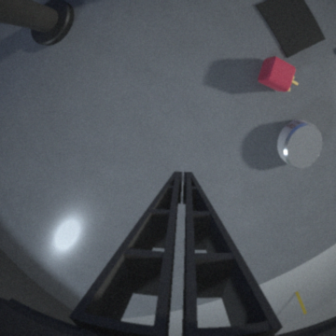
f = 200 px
How much farther forward along the tool axis is the tile than the fingertips? Roughly is fine. Tell me briefly.
=> Still 0.19 metres.
Forward distance along the tool axis, fingertips to the can? Roughly is fine. Tell me briefly.
=> Something like 0.16 metres.
As viewed from the wrist camera, by how much is the tile above or below the gripper's line? Roughly is fine. Tell me briefly.
=> The tile is 0.20 metres up.
Along the direction of approach, how far does the charger at [277, 74] lie ahead of the tips? Roughly is fine. Tell me briefly.
=> 0.15 metres forward.
What two moves in the plane perpendicular to the gripper's axis would put the TCP in line with the charger at [277, 74]? Roughly is fine. Use a full sentence.
=> Move 0.13 metres right and 0.10 metres up to align with the charger at [277, 74].
State the lateral offset of the can with respect to the gripper tips. Roughly is fine. Tell me briefly.
=> Something like 0.20 metres right.
